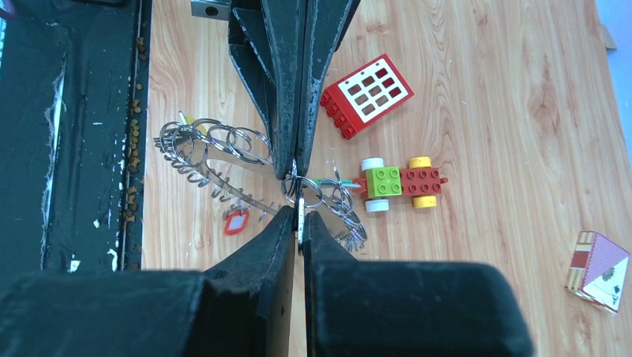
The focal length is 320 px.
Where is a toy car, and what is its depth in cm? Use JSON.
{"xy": [384, 181], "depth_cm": 34.8}
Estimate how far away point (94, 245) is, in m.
0.32
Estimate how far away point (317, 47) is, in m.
0.12
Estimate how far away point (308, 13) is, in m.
0.12
